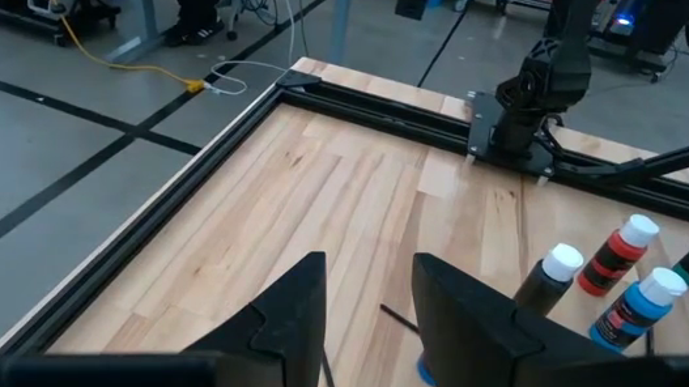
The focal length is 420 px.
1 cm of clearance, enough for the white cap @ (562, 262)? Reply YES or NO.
NO
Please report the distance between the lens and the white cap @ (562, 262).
36.3 cm, roughly.
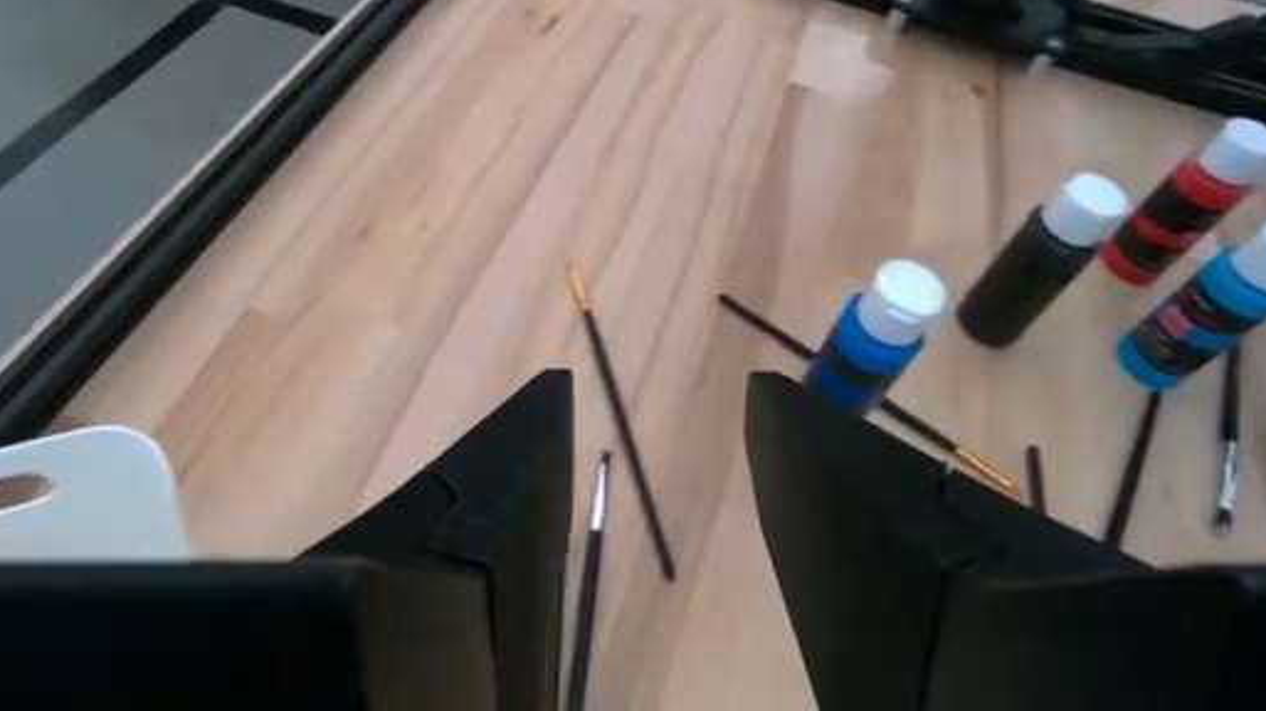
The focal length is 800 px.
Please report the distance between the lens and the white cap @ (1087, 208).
34.4 cm, roughly.
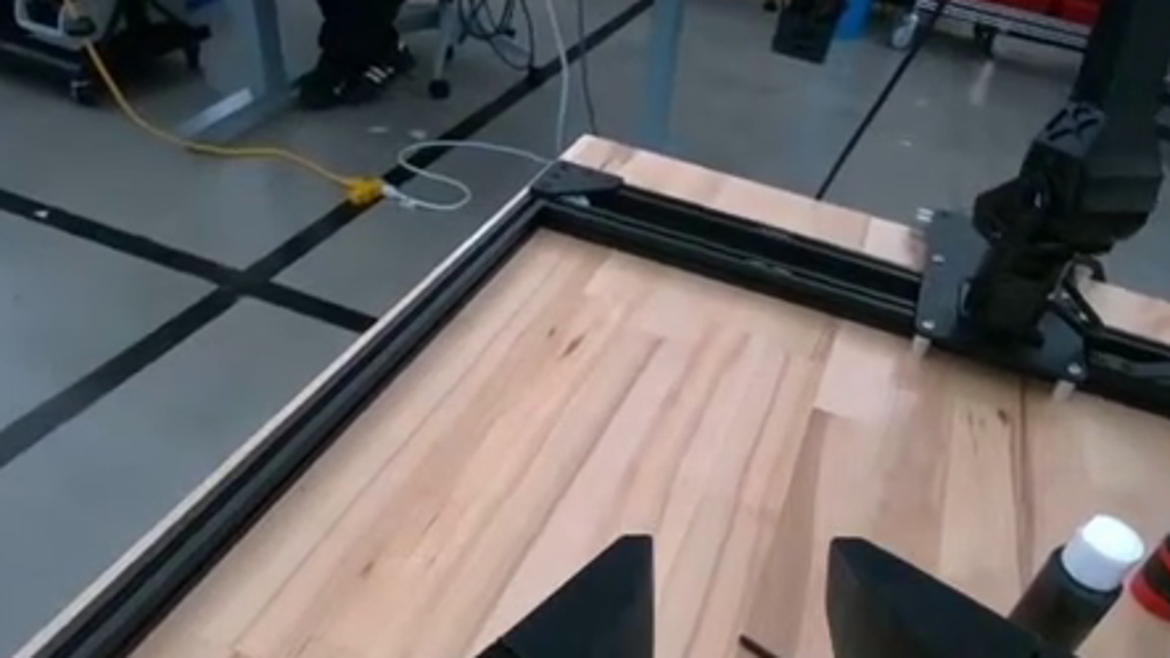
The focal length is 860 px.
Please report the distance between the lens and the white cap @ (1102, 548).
36.9 cm, roughly.
